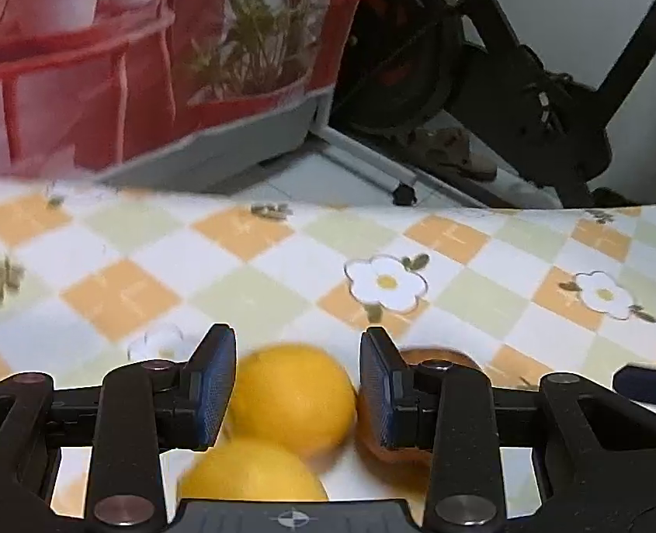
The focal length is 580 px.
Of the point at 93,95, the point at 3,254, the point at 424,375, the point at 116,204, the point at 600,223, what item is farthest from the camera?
the point at 93,95

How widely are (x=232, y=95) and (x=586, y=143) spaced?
0.742m

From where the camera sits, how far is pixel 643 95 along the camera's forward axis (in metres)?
1.241

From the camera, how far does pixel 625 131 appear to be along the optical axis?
4.299 ft

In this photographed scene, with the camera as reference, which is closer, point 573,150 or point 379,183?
point 573,150

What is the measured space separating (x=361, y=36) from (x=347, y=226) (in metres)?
1.017

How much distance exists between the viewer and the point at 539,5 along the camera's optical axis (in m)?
1.286

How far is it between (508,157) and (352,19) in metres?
0.493

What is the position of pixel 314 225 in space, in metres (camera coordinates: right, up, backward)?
(-0.010, 0.030, -0.431)

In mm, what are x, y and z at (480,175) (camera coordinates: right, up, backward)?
(405, 234, -1492)

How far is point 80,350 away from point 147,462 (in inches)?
9.92

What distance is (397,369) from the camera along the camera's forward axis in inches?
4.81

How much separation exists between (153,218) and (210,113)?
69.0 cm

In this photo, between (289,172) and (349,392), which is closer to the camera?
(349,392)

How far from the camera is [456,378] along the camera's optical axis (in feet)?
0.346

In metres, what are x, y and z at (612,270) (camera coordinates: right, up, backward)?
(0.242, -0.008, -0.453)

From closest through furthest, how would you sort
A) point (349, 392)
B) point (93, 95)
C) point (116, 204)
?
point (349, 392)
point (116, 204)
point (93, 95)

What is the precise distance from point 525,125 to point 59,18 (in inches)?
38.12

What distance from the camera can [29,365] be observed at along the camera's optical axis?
28.3cm

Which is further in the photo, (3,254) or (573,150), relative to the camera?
(573,150)

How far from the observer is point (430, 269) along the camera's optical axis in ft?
1.360

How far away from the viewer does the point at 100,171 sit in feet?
2.931

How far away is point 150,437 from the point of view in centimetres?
8.1
